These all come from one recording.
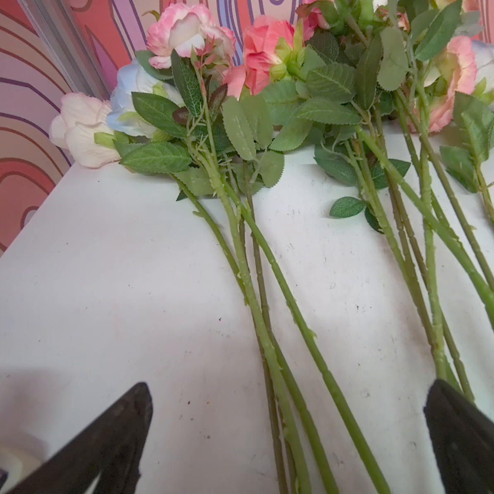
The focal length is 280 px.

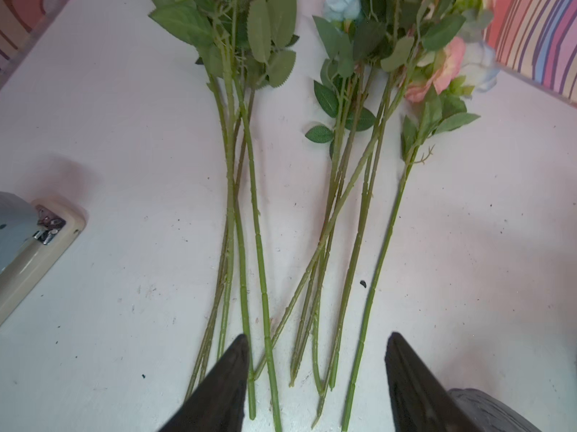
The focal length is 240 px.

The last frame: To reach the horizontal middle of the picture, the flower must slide left.
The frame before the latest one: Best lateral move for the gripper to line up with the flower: left.
